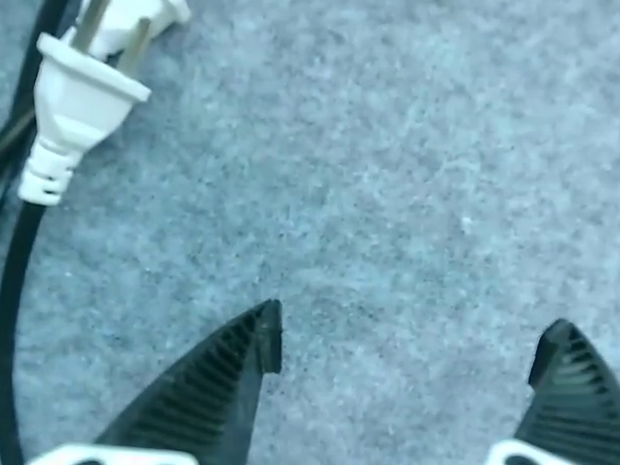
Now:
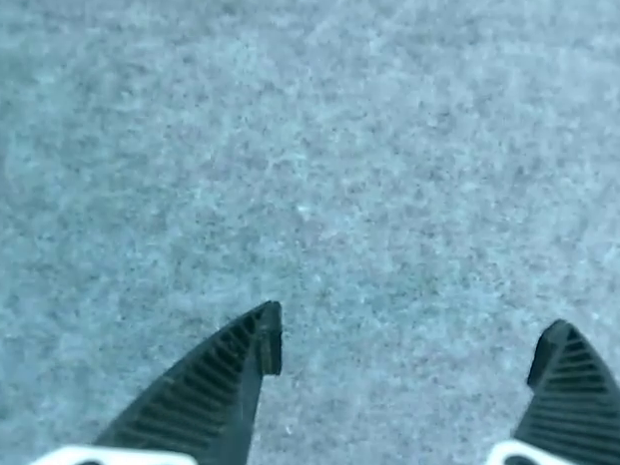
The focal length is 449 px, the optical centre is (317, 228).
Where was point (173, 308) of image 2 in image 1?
[310, 283]
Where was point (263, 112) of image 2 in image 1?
[446, 112]
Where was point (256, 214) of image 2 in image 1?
[413, 212]
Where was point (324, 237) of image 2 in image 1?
[473, 253]
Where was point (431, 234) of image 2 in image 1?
[577, 277]
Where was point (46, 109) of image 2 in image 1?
[236, 54]
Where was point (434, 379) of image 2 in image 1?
hidden
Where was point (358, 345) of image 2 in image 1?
[478, 366]
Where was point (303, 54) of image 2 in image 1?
[500, 64]
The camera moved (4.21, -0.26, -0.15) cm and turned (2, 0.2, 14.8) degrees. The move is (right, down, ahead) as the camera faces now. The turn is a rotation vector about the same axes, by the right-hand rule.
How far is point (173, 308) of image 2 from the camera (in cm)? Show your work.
In image 1: (310, 283)
Lens distortion: small
With the camera's turn undone = (310, 283) rotated by (-2, -0.2, -14.8) degrees = (325, 299)
Disparity in x = 325 - 173 = 152 px
Pixels from centre = 325 - 317 = 8 px
Depth = (focal length * move right - pixels from centre * move ahead) / disparity = (449 * 4.21 - 8 * (-0.15)) / 152 = (1890.29 - (-1.2)) / 152 = 1891.49 / 152 = 12.4 cm
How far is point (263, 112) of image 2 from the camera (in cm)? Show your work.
In image 1: (446, 112)
Lens distortion: small
With the camera's turn undone = (446, 112) rotated by (-2, -0.2, -14.8) degrees = (412, 100)
Disparity in x = 412 - 263 = 149 px
Pixels from centre = 412 - 317 = 95 px
Depth = (focal length * move right - pixels from centre * move ahead) / disparity = (449 * 4.21 - 95 * (-0.15)) / 149 = (1890.29 - (-14.25)) / 149 = 1904.54 / 149 = 12.8 cm
